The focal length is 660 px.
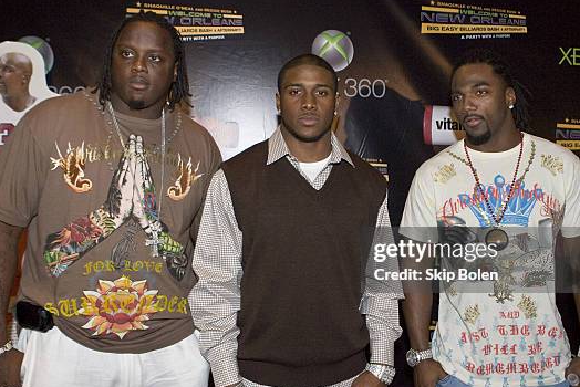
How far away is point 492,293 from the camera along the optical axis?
2.18m

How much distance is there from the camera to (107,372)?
6.78 ft

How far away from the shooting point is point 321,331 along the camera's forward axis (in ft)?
6.76

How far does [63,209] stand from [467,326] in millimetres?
1349

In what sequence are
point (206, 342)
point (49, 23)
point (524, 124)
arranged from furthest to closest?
point (49, 23)
point (524, 124)
point (206, 342)

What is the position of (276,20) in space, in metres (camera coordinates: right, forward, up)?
(-0.07, 3.29, 0.86)

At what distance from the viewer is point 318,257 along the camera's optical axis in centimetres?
206

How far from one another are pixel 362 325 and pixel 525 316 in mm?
532

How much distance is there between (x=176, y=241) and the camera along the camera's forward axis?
7.17 ft

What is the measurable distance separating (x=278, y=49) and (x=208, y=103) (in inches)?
17.3

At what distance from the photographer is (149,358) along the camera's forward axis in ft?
6.95

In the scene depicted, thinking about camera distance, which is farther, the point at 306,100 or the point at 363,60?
the point at 363,60

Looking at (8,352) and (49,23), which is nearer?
(8,352)

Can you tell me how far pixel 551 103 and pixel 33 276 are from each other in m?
2.61

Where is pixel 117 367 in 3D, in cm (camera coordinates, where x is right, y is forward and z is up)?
(-53, 208, -54)

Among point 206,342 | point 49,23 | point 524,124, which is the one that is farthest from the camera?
point 49,23

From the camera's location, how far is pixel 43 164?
2.09 m

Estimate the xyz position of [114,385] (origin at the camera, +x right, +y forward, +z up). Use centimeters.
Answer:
(-55, 209, -60)

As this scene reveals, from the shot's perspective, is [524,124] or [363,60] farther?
[363,60]

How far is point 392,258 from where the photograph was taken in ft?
7.26

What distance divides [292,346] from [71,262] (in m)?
0.74

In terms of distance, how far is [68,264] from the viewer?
6.84ft

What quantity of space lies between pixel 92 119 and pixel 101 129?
0.04 metres
